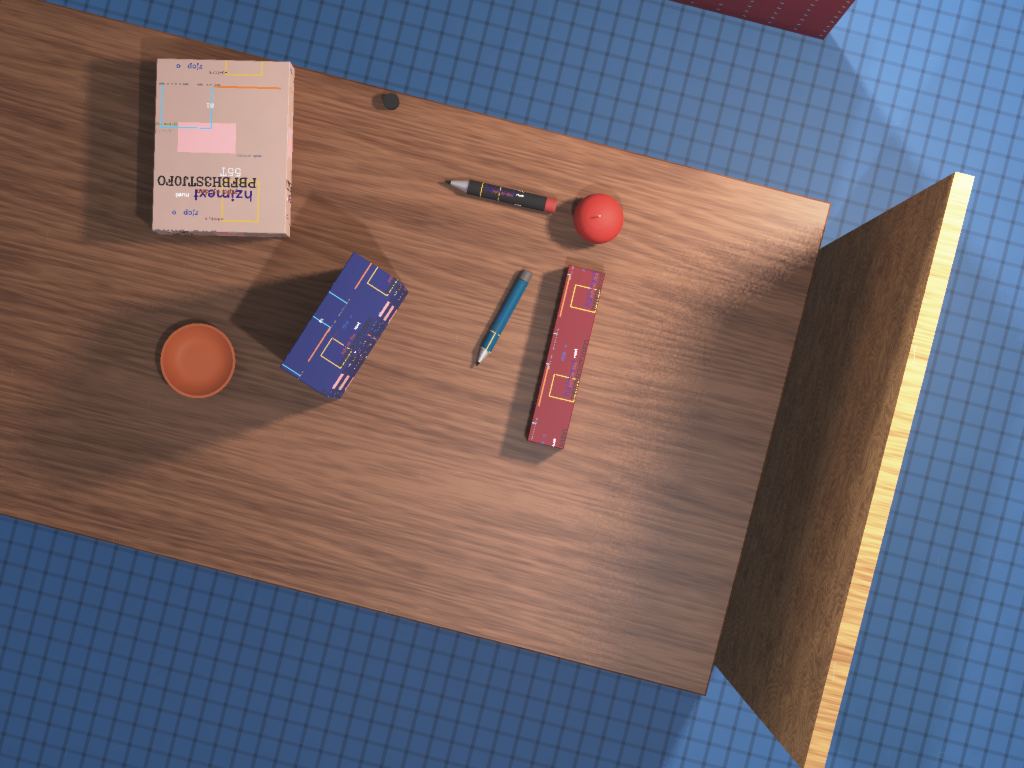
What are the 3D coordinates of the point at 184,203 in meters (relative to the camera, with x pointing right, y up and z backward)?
(-0.385, 0.212, -2.728)

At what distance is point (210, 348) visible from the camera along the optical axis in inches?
109.44

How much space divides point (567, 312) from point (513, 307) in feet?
0.226

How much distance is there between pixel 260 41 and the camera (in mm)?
3566

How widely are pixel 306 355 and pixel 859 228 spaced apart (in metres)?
0.831

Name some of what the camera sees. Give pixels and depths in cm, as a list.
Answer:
- box (345, 327): 257.9 cm

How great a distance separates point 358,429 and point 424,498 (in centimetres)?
11.4

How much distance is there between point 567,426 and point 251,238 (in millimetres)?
442

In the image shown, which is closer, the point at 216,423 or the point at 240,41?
the point at 216,423

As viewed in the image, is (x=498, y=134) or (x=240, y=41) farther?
(x=240, y=41)

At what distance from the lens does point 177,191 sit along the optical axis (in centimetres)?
272.8

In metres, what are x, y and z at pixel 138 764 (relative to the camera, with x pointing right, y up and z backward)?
(-0.570, -0.581, -3.547)

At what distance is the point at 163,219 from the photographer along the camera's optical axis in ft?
8.949

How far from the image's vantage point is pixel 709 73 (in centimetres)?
356.5

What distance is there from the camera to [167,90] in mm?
2730

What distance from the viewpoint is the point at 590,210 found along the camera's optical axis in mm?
2733

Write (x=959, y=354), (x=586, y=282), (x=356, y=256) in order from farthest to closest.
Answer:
(x=959, y=354) > (x=586, y=282) > (x=356, y=256)

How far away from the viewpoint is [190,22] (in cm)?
356.6
